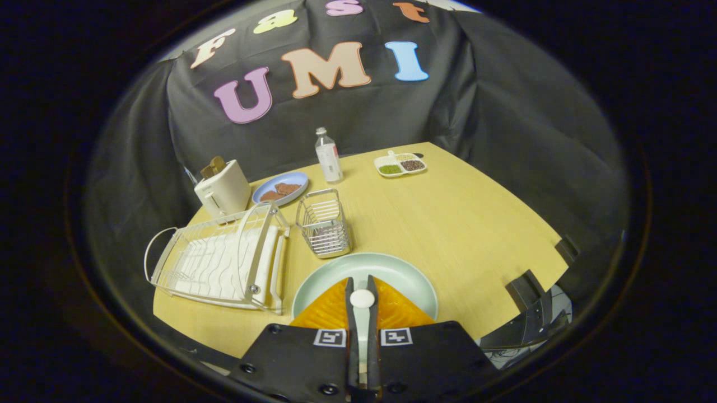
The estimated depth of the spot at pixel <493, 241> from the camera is 30 cm.
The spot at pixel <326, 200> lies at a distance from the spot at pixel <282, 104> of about 58 cm.
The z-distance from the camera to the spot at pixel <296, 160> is 82 cm.
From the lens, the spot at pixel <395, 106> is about 71 cm away.
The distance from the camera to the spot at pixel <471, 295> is 22 cm.
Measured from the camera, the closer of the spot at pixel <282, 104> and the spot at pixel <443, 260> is the spot at pixel <443, 260>.
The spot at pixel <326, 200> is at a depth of 52 cm.
